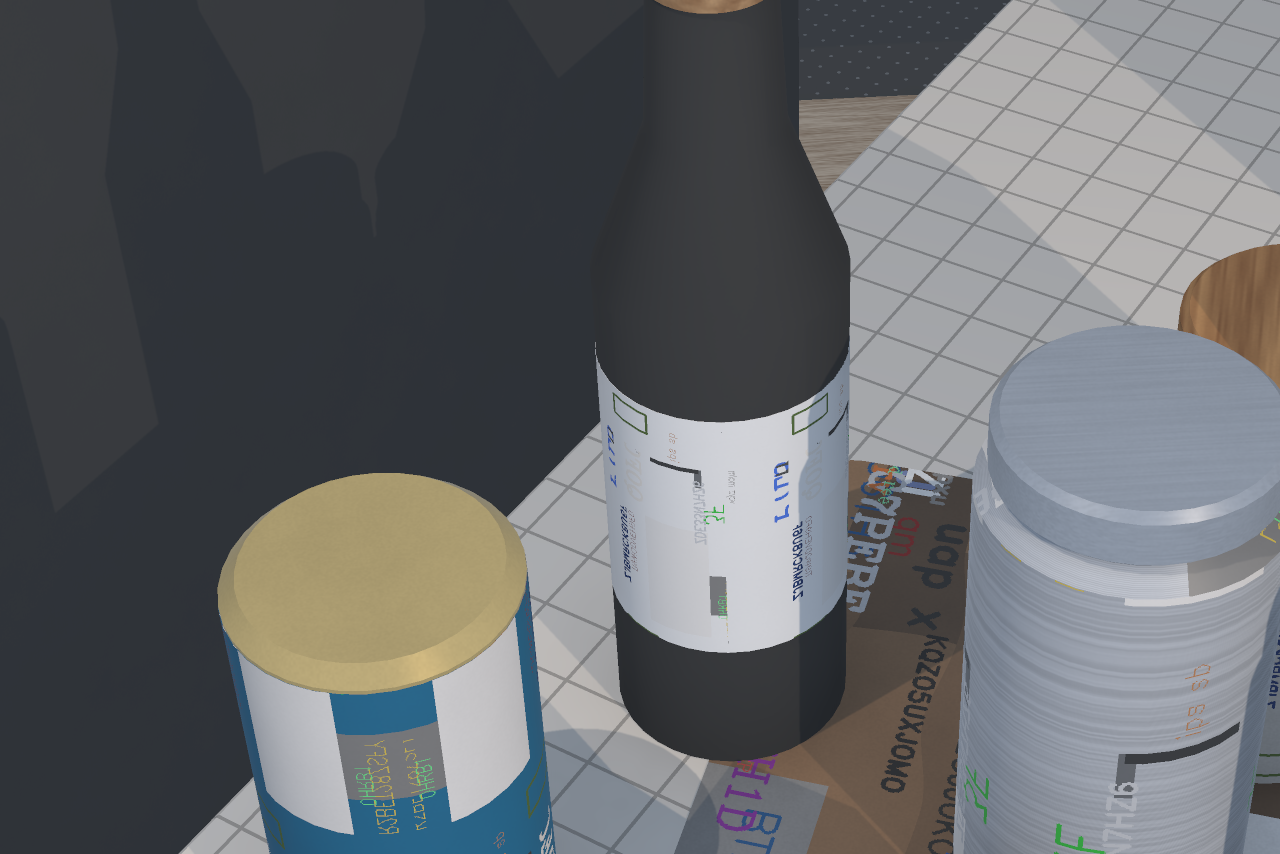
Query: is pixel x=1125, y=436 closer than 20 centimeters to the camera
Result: Nope
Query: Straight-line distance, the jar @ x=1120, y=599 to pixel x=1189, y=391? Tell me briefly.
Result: I get 4.9 centimeters.
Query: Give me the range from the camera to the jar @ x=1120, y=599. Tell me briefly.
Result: Its depth is about 53.2 centimeters.
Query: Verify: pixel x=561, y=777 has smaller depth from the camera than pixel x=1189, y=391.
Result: Nope
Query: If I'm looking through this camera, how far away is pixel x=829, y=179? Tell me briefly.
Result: That's 219.9 centimeters.
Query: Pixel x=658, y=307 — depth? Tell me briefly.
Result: The camera is 58.2 centimeters from pixel x=658, y=307.
